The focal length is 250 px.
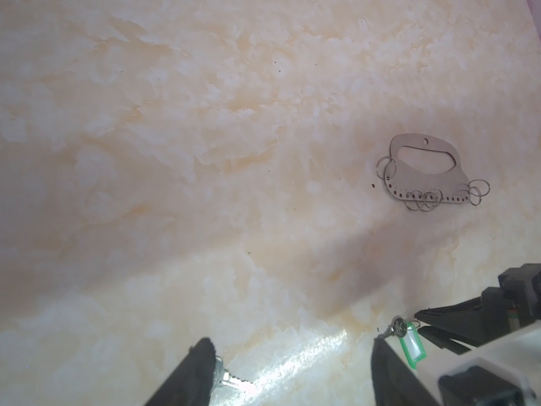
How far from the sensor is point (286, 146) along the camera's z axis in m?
0.25

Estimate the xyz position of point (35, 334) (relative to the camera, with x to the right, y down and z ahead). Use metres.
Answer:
(-0.150, 0.079, 0.174)

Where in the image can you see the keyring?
(431,173)

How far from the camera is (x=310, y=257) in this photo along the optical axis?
0.24m

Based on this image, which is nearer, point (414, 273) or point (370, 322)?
point (370, 322)

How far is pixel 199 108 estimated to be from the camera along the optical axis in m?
0.23

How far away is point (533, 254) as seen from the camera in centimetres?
35.5

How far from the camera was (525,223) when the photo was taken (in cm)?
36.1

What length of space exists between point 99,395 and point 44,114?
0.19 meters

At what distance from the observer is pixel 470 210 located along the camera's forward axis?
326 millimetres

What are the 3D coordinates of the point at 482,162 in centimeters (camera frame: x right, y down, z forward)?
(31.2, -5.6, 35.1)

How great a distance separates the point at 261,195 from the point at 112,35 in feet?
0.57

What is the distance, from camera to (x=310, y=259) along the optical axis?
242 millimetres

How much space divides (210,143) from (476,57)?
449 mm

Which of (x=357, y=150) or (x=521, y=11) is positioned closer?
(x=357, y=150)

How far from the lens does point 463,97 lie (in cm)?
36.2

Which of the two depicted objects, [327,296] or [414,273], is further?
[414,273]

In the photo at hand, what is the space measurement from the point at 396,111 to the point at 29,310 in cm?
38.3
